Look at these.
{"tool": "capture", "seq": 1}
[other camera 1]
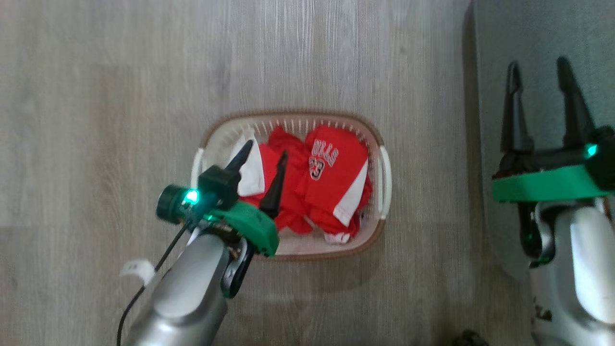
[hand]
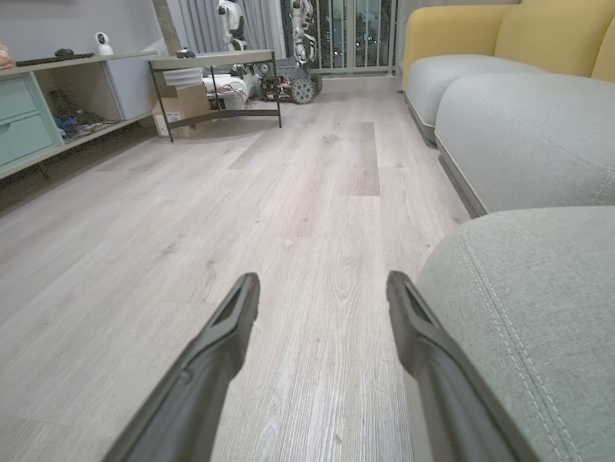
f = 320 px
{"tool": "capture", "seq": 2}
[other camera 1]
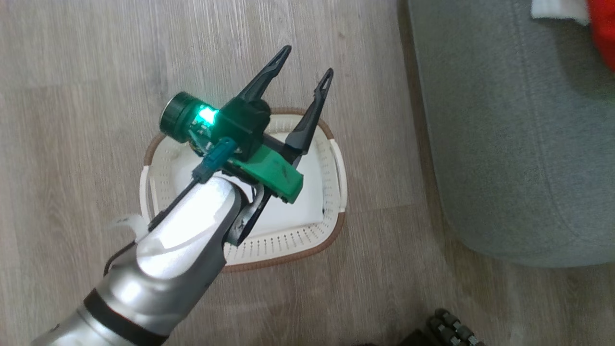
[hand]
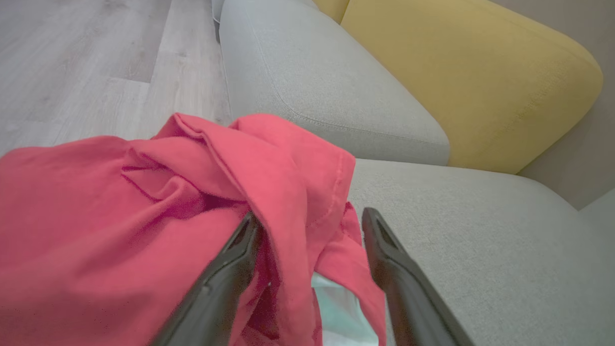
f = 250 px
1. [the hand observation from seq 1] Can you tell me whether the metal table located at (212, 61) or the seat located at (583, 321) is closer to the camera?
That's the seat.
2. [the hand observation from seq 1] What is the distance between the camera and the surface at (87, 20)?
It's roughly 2.06 metres from the lens.
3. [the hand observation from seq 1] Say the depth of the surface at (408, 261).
About 0.87 metres.
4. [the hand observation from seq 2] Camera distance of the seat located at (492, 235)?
Maybe 0.39 metres.
